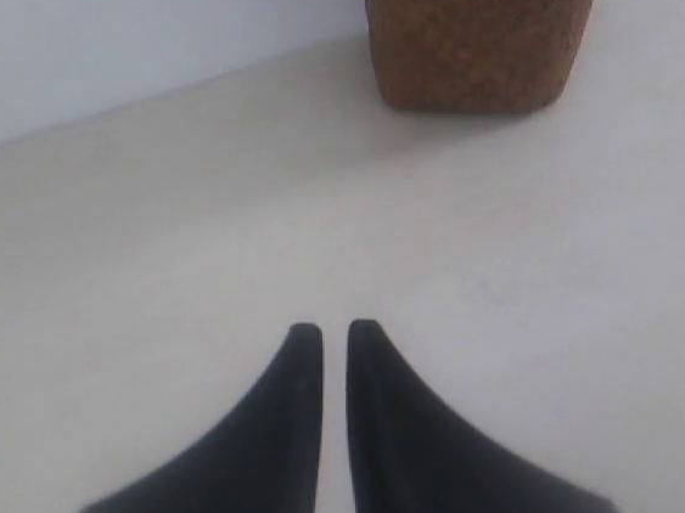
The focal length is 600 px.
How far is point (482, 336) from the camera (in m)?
0.41
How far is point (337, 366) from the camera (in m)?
0.10
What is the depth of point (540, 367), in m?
0.39
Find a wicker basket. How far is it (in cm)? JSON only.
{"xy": [472, 37], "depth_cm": 46.4}
